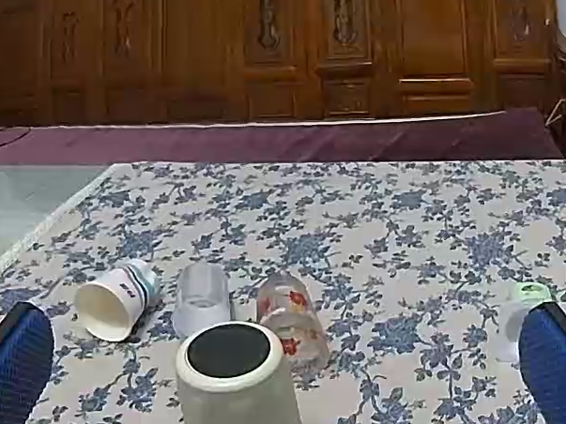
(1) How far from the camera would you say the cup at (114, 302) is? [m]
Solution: 0.562 meters.
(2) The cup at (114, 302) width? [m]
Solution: 0.062 meters.
